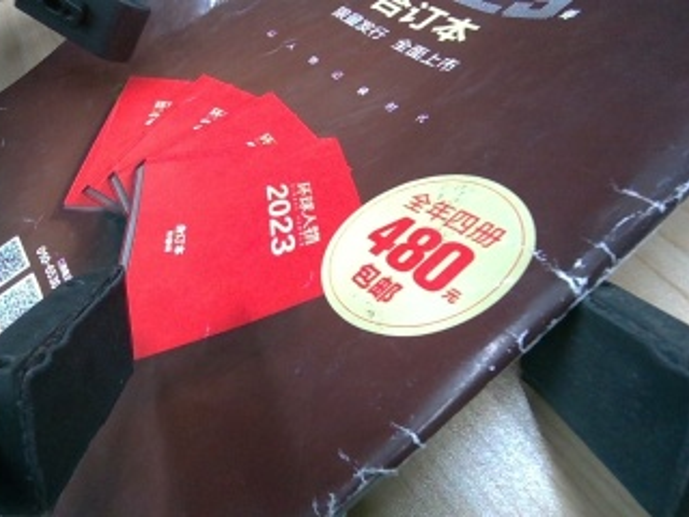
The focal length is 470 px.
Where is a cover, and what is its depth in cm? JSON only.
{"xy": [528, 121], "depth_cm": 10.0}
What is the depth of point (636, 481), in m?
0.07
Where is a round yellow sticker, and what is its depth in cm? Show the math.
Position in the image: (429, 253)
Edge pixels: (332, 303), (525, 207)
Span in pixels = sqrt((525 - 332)**2 + (303 - 207)**2) = 216 px
Physical span ~ 4.0 cm
Distance from the camera = focal length * physical span / span in pixels = 470 * 4.0 / 216 = 8.7 cm
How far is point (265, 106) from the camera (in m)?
0.15
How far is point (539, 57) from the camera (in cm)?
11.3
